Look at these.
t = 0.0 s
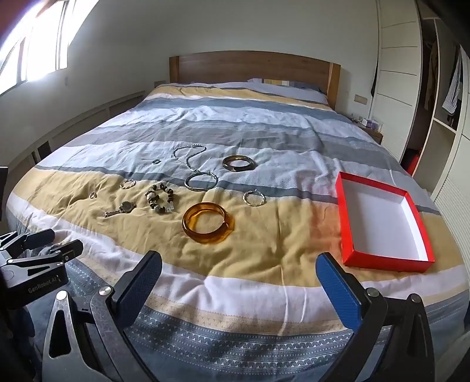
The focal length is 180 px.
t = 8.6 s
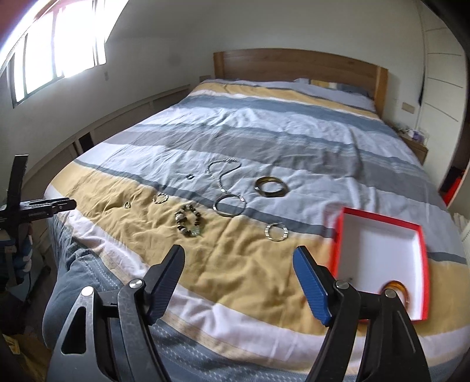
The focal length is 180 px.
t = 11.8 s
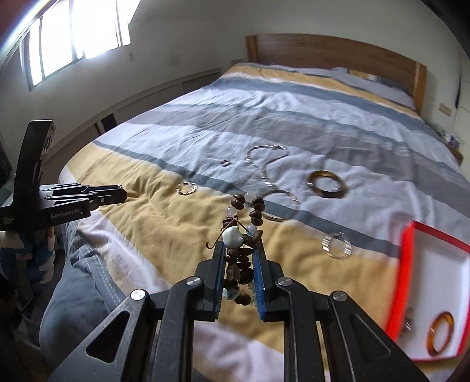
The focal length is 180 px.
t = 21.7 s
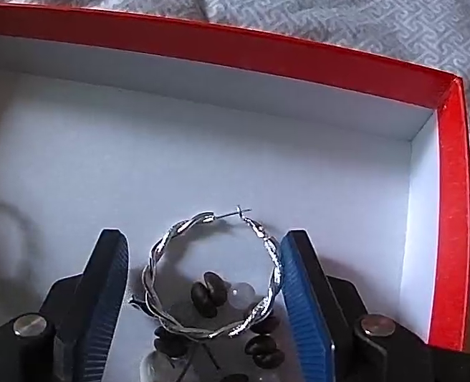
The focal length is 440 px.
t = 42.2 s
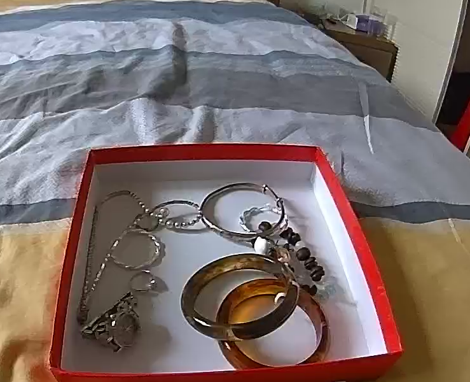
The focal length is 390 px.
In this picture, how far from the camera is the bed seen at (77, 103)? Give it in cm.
46.4
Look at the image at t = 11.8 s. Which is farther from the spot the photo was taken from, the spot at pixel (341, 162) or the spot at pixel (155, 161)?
spot at pixel (155, 161)
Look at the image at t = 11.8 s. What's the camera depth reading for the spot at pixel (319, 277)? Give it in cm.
20.0
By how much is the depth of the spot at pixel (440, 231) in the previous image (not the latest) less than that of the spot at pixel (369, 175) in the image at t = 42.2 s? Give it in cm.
28.4
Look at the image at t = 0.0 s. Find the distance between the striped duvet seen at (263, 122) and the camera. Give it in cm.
69.7
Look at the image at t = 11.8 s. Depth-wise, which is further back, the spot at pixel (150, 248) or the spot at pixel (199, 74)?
spot at pixel (199, 74)
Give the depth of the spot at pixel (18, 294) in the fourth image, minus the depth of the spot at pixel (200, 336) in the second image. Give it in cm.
-7.4
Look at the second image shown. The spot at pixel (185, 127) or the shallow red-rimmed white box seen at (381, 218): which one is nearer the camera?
shallow red-rimmed white box seen at (381, 218)
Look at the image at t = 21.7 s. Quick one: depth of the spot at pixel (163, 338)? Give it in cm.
11.2
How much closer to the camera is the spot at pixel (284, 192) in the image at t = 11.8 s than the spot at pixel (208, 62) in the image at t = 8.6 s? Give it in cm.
137.1
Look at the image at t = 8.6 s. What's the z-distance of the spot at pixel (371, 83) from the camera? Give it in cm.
110.6
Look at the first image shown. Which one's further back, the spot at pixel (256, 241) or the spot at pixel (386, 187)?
spot at pixel (386, 187)
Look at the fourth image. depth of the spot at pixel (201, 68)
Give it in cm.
12.9
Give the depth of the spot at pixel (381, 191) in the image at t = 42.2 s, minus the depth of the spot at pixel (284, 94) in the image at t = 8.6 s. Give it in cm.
-85.4
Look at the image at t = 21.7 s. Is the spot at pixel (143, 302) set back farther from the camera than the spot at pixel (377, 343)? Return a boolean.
true
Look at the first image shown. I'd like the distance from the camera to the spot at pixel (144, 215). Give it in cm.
27.8
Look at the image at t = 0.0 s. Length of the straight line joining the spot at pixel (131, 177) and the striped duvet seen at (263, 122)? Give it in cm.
54.9
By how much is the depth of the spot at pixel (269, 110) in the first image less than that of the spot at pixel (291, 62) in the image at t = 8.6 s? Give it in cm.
44.4
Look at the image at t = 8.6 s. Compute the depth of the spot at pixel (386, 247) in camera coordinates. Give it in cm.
26.5
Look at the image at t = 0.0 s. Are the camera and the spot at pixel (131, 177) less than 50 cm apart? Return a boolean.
true
